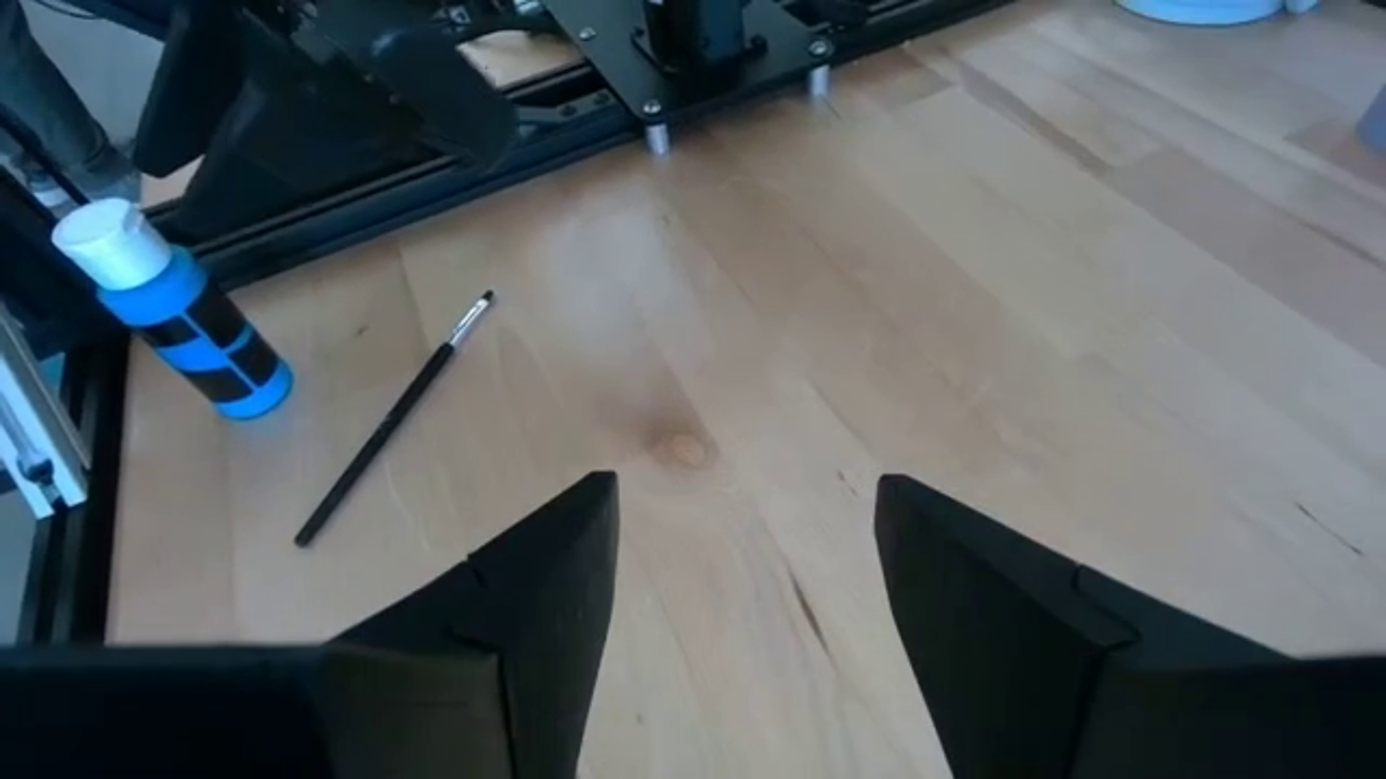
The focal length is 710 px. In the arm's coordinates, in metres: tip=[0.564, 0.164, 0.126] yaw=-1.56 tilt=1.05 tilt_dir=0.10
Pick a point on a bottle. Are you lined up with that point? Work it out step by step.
Bottle: pixel (185, 325)
Where the gripper would land if lowered vertically: (791, 721)
Error right in the picture ≈ -0.220 m
Error up in the picture ≈ 0.131 m
Picture right, in the arm's axes = (cos(yaw), sin(yaw)) = (cos(-1.56), sin(-1.56)) = (0.011, -1.000)
Picture up, in the arm's axes = (-sin(yaw), cos(yaw)) = (1.000, 0.011)
Move = error right · picture right + error up · picture up = -0.220 · (0.011, -1.000) + 0.131 · (1.000, 0.011) = (0.129, 0.221) m
Target = tip + move = (0.564, 0.164) + (0.129, 0.221) = (0.693, 0.385) m
Distance to move = √(0.129² + 0.221²) = 0.256 m
Lined up (within 0.02 m)? 0.256 ≥ 0.02, so no
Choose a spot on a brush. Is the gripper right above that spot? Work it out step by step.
Brush: pixel (393, 423)
Where the gripper would land if lowered vertically: (791, 721)
Error right in the picture ≈ -0.159 m
Error up in the picture ≈ 0.120 m
Picture right, in the arm's axes = (cos(yaw), sin(yaw)) = (cos(-1.56), sin(-1.56)) = (0.011, -1.000)
Picture up, in the arm's axes = (-sin(yaw), cos(yaw)) = (1.000, 0.011)
Move = error right · picture right + error up · picture up = -0.159 · (0.011, -1.000) + 0.120 · (1.000, 0.011) = (0.118, 0.160) m
Target = tip + move = (0.564, 0.164) + (0.118, 0.160) = (0.682, 0.324) m
Distance to move = √(0.118² + 0.160²) = 0.199 m
Lined up (within 0.02 m)? 0.199 ≥ 0.02, so no
